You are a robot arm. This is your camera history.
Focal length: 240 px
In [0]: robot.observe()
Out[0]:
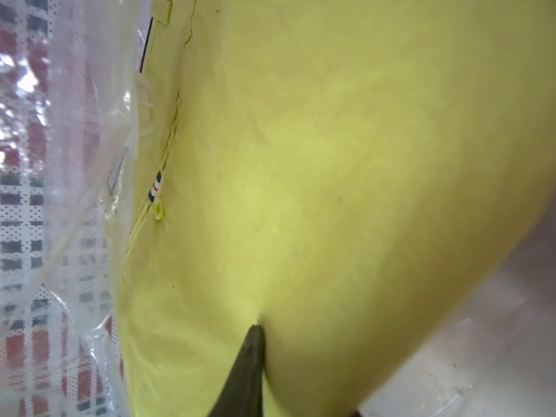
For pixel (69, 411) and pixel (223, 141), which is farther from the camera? pixel (69, 411)
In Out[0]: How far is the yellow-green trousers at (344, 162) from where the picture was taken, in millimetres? 70 mm
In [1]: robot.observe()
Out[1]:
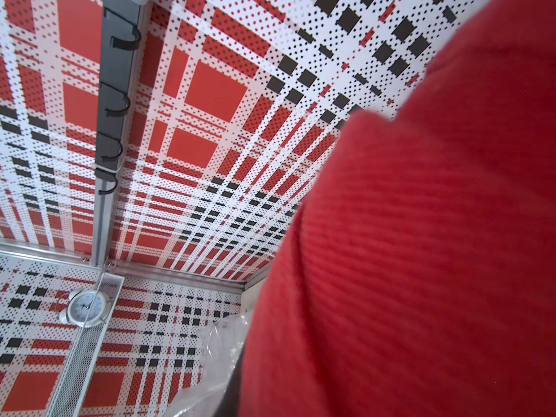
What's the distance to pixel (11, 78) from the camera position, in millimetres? 313 mm
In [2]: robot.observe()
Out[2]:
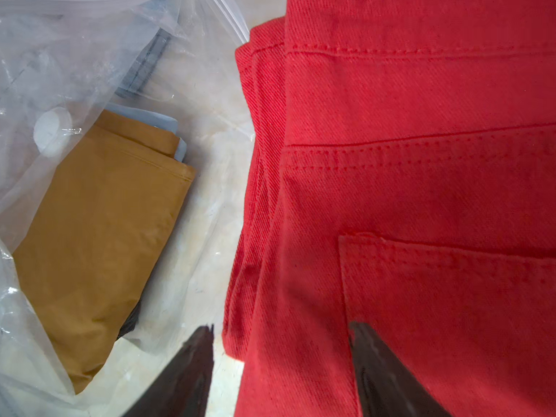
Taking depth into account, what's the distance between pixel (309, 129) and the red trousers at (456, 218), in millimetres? 72 mm
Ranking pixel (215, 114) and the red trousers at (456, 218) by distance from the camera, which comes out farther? pixel (215, 114)
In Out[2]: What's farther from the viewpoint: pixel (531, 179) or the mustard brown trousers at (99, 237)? the mustard brown trousers at (99, 237)
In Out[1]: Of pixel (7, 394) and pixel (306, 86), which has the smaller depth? pixel (306, 86)
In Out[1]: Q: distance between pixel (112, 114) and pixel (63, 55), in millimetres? 103 mm
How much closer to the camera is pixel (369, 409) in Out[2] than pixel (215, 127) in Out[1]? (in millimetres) 321 mm
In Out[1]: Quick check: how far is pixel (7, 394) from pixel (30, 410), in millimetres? 59 mm
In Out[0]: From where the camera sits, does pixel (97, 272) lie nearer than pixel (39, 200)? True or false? false
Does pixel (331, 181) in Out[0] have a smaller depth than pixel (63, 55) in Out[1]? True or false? true
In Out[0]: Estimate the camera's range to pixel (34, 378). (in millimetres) 493 mm
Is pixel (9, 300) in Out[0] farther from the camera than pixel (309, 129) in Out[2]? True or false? true
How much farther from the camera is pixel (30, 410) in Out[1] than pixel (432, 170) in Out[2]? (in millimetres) 445 mm
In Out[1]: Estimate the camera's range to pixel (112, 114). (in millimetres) 279 mm
